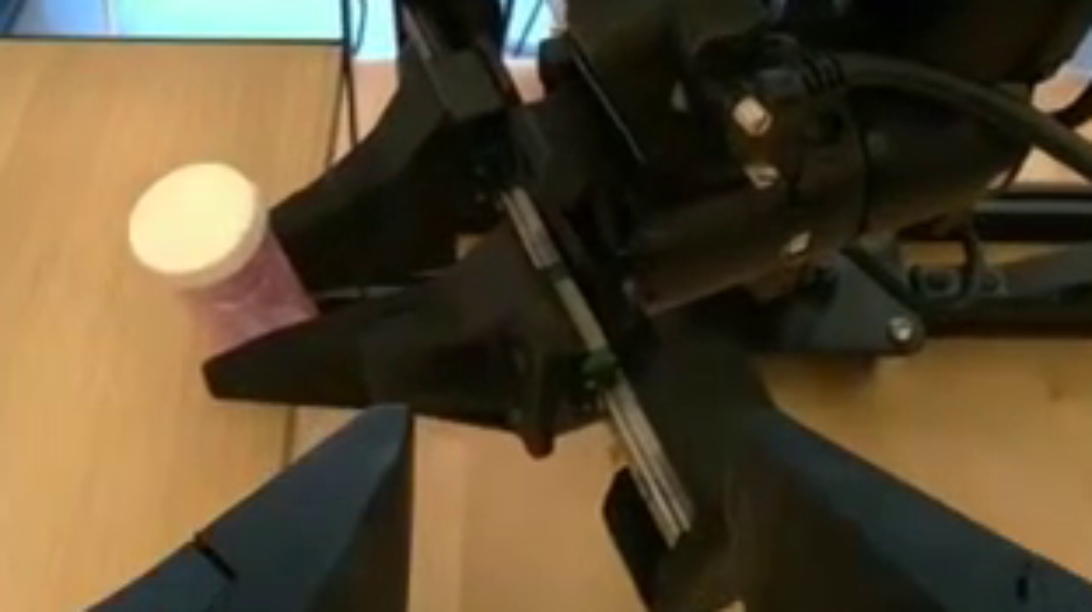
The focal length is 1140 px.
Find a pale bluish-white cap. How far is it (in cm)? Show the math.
Pixel: (197, 215)
Edges: (141, 264), (255, 188)
Size in the image = sqrt((255 - 141)**2 + (264 - 188)**2) = 137 px
Real size ~ 2.8 cm
Depth = focal length * real size / size in the image = 1140 * 2.8 / 137 = 23.3 cm
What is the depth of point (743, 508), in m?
0.098
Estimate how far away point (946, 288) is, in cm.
46.5
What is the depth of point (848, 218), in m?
0.263
